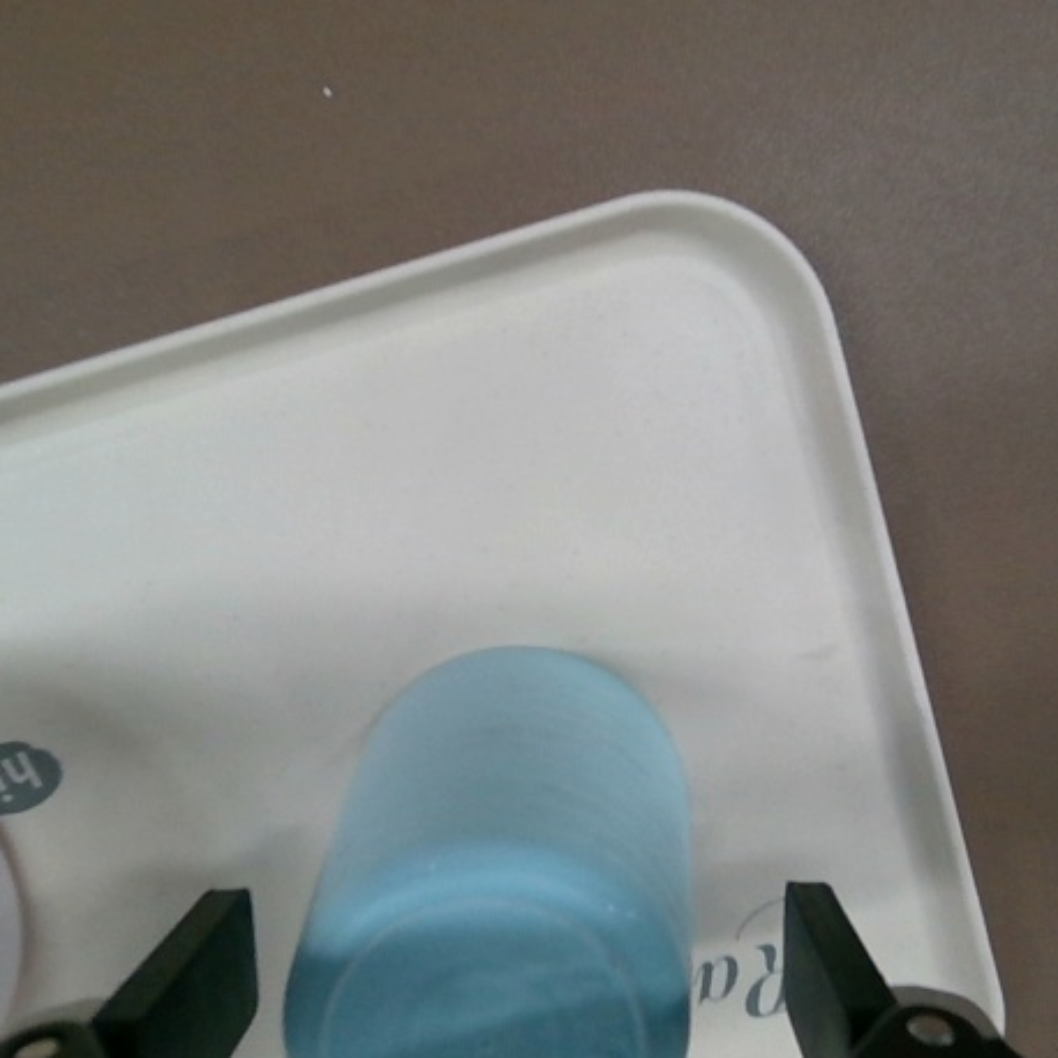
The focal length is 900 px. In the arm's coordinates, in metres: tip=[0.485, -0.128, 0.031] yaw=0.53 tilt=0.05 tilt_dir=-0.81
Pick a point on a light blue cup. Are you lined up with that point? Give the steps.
Light blue cup: pixel (493, 957)
Where the gripper would land: (523, 903)
Offset right in the picture ≈ -0.002 m
Offset up in the picture ≈ 0.017 m (as if seen from straight overhead; perspective puts the point's pixel below the landing spot)
Picture right, in the arm's axes = (cos(yaw), sin(yaw)) = (cos(0.53), sin(0.53)) = (0.863, 0.506)
Picture up, in the arm's axes = (-sin(yaw), cos(yaw)) = (-0.506, 0.863)
Move = offset right × picture right + offset up × picture up = -0.002 × (0.863, 0.506) + 0.017 × (-0.506, 0.863) = (-0.010, 0.014) m
New position = tip + move = (0.485, -0.128) + (-0.010, 0.014) = (0.475, -0.114) m
Length of the move = √((-0.010)² + 0.014²) = 0.017 m
Lined up (within 0.02 m)? 0.017 < 0.02, so yes
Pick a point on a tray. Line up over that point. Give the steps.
Tray: pixel (153, 571)
Where the gripper would land: (523, 903)
Offset right in the picture ≈ -0.079 m
Offset up in the picture ≈ 0.058 m
Picture right, in the arm's axes = (cos(yaw), sin(yaw)) = (cos(0.53), sin(0.53)) = (0.863, 0.506)
Picture up, in the arm's axes = (-sin(yaw), cos(yaw)) = (-0.506, 0.863)
Move = offset right × picture right + offset up × picture up = -0.079 × (0.863, 0.506) + 0.058 × (-0.506, 0.863) = (-0.098, 0.010) m
New position = tip + move = (0.485, -0.128) + (-0.098, 0.010) = (0.387, -0.118) m
Length of the move = √((-0.098)² + 0.010²) = 0.099 m
Lined up to begin with (within 0.02 m)? 0.099 ≥ 0.02, so no
